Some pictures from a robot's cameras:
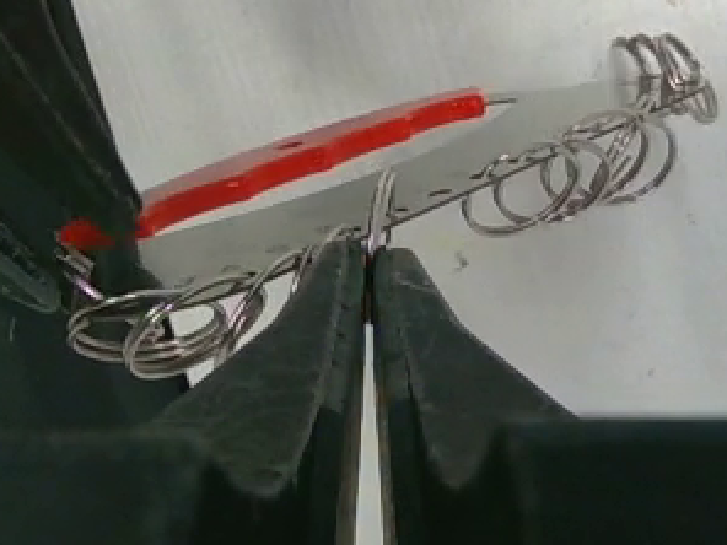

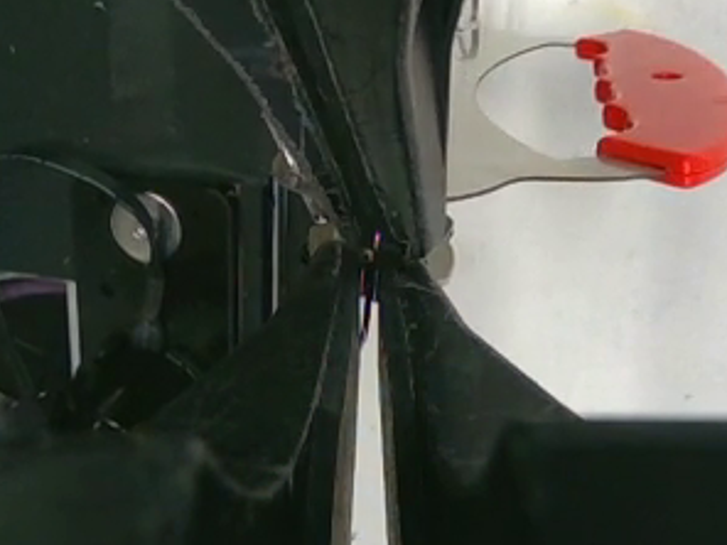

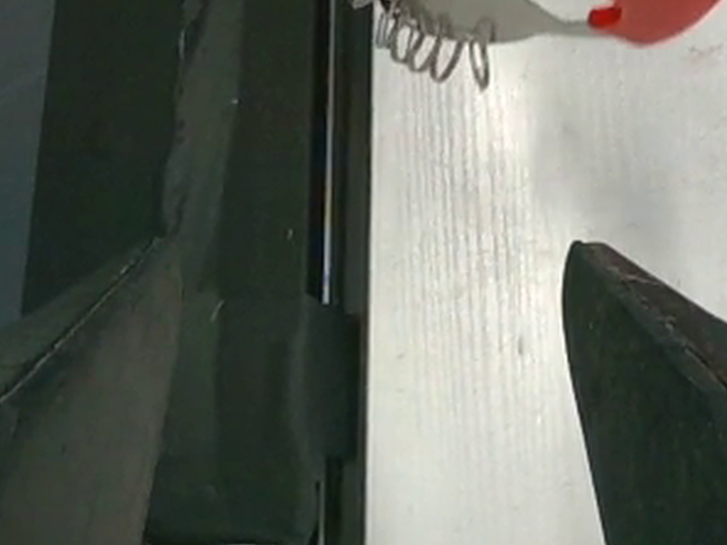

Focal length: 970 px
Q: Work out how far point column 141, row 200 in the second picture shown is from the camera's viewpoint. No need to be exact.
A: 0.38 m
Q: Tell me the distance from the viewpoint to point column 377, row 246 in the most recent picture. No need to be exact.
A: 0.37 m
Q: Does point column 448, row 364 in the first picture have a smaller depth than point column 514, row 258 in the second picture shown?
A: yes
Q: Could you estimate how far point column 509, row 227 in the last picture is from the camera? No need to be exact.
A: 0.35 m
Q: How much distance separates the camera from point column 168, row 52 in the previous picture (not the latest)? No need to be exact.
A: 0.37 m
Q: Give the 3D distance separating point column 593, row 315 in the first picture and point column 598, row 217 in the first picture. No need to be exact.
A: 0.03 m
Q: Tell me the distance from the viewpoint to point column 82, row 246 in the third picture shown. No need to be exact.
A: 0.41 m
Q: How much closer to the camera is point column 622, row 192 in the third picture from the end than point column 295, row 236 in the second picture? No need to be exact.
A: 0.09 m
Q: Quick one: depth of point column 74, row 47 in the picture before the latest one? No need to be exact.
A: 0.38 m
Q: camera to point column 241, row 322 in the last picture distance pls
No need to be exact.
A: 0.38 m
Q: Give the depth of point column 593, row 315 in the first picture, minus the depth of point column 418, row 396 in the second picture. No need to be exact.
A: 0.22 m
